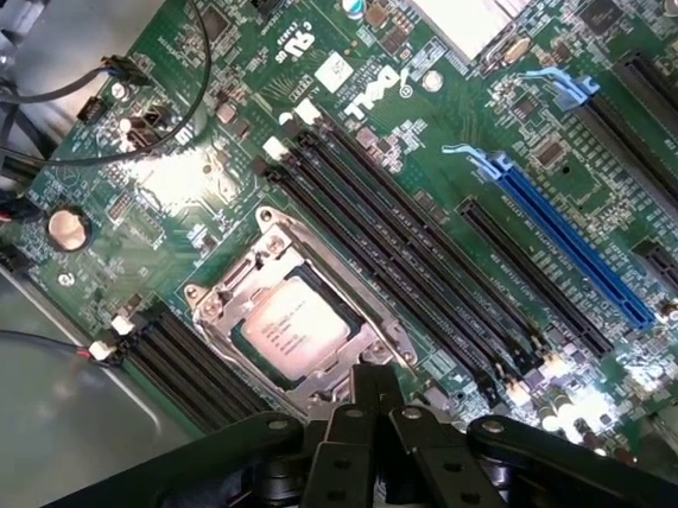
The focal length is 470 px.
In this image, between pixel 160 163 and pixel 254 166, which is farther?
pixel 160 163

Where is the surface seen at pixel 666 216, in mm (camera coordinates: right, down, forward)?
(136, -16, 192)

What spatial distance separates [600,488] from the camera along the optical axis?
0.081 metres

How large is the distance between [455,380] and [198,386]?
0.428ft

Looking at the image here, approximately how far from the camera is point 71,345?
0.767 feet

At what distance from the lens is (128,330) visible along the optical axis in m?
0.225

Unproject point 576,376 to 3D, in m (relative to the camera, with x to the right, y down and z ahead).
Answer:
(0.109, 0.057, 0.215)

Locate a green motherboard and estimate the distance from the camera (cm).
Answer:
(457, 90), 19.3 cm

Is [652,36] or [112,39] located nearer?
[652,36]

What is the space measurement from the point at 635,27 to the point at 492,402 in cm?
16.2

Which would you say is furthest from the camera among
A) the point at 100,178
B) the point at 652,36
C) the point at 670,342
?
the point at 100,178

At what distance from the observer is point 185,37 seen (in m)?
0.203

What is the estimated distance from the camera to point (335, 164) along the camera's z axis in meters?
0.202

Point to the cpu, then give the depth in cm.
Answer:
(290,322), 22.0 cm

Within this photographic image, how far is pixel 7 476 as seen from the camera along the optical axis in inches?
6.98

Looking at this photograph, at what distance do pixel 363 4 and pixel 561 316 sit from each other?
0.505ft

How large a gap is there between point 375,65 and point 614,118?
0.096m

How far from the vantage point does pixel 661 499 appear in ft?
0.254

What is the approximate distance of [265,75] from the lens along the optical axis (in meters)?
0.202
